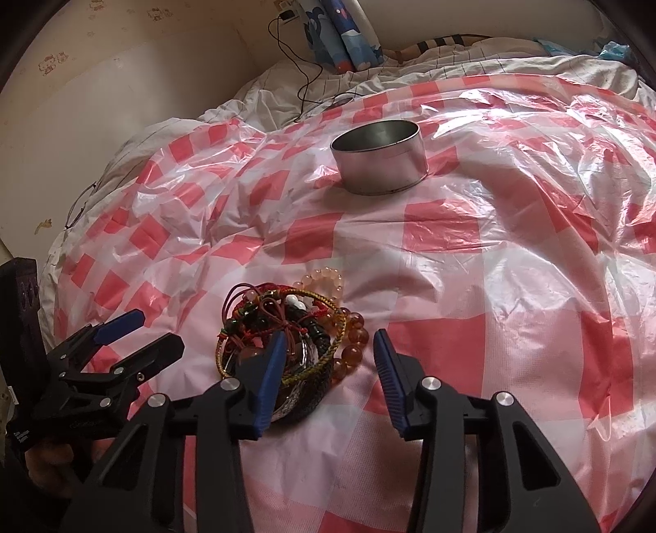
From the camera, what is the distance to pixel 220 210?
0.367 meters

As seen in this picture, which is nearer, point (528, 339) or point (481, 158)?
point (528, 339)

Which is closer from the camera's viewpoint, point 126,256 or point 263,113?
point 126,256

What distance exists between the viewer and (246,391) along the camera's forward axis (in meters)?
0.076

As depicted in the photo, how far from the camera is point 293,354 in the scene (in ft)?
0.409

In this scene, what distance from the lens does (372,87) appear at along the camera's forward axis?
586mm

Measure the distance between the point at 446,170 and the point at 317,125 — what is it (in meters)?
0.404

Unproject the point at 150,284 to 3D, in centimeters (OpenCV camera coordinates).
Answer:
(-24.6, 1.3, 28.3)

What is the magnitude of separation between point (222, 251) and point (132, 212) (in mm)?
221

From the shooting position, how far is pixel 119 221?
0.327m

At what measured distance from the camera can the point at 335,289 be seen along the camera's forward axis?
0.180m

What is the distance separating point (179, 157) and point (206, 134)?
96mm

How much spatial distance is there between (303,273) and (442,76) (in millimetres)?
665

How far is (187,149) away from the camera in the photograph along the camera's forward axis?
1.431 feet

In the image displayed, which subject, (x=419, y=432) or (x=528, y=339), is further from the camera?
(x=528, y=339)

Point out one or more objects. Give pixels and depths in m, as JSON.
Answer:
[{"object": "checked plastic sheet", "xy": [472, 287], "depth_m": 0.126}]

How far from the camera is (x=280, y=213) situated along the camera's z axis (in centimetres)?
28.3

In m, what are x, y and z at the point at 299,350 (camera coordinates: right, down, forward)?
(-0.016, 0.039, 0.126)
